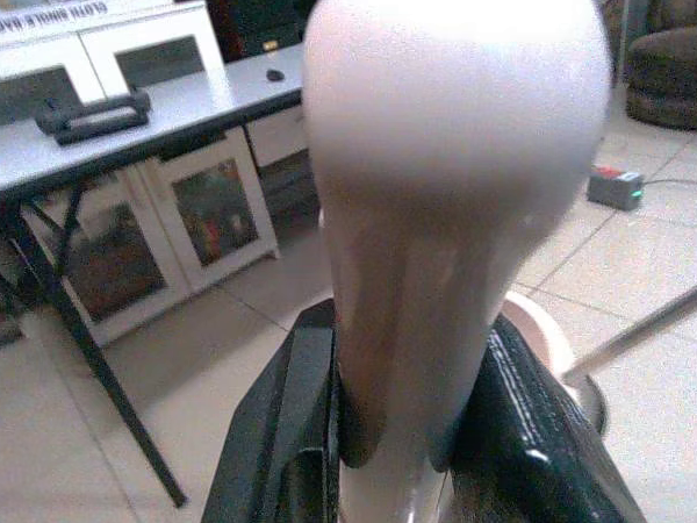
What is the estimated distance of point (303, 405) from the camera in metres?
0.065

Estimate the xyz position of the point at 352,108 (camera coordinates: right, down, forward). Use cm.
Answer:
(0.0, -1.7, 5.2)

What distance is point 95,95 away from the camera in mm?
1160

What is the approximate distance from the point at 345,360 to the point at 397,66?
3.7cm

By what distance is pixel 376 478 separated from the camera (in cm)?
7.7

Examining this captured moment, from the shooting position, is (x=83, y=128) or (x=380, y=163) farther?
(x=83, y=128)

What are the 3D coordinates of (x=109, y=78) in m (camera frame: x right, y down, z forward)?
(-0.594, -0.455, 1.171)

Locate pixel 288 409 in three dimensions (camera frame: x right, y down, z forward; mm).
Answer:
(-8, 21, 65)

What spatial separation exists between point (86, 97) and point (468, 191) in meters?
1.337

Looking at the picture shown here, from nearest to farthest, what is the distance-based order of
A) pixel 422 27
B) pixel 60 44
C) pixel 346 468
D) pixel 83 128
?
1. pixel 422 27
2. pixel 346 468
3. pixel 83 128
4. pixel 60 44

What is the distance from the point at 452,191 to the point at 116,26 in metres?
1.367

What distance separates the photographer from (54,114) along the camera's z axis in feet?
2.735

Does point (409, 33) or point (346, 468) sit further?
point (346, 468)

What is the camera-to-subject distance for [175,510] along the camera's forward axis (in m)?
0.881

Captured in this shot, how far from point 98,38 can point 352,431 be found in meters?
1.347

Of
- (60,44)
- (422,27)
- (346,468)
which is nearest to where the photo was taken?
(422,27)

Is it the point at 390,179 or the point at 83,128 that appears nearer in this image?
the point at 390,179

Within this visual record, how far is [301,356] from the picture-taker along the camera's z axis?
0.239ft

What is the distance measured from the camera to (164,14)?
3.968 ft

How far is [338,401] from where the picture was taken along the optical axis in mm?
68

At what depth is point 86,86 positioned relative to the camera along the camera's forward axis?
114.4cm

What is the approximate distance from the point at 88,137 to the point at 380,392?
0.840 meters
